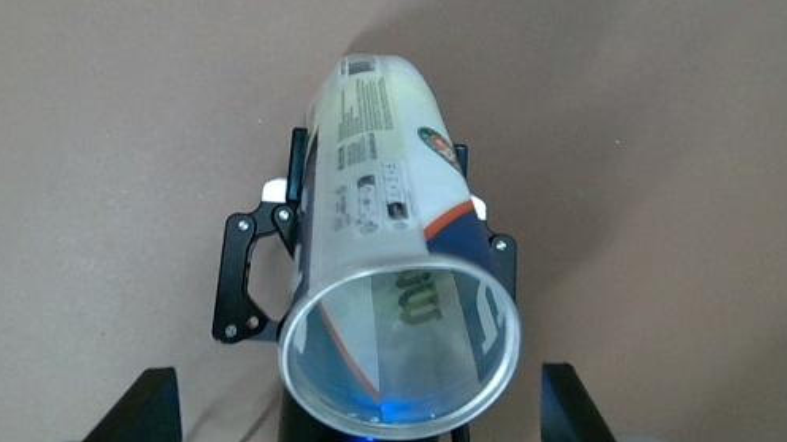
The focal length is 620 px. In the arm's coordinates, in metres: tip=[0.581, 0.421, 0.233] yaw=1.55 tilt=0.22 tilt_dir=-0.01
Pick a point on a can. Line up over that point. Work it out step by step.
Can: pixel (400, 341)
Going straight down, the gripper lands at: (367, 286)
Offset right in the picture: about 0.011 m
Offset up in the picture: about -0.019 m
Picture right, in the arm's axes = (cos(yaw), sin(yaw)) = (cos(1.55), sin(1.55)) = (0.021, 1.000)
Picture up, in the arm's axes = (-sin(yaw), cos(yaw)) = (-1.000, 0.021)
Move = offset right * picture right + offset up * picture up = 0.011 * (0.021, 1.000) + (-0.019) * (-1.000, 0.021) = (0.019, 0.011) m
Goal = tip + move = (0.581, 0.421) + (0.019, 0.011) = (0.600, 0.432) m
Length of the move = sqrt(0.019^2 + 0.011^2) = 0.022 m
Lined up before moving (within 0.02 m)? 0.022 >= 0.02, so no
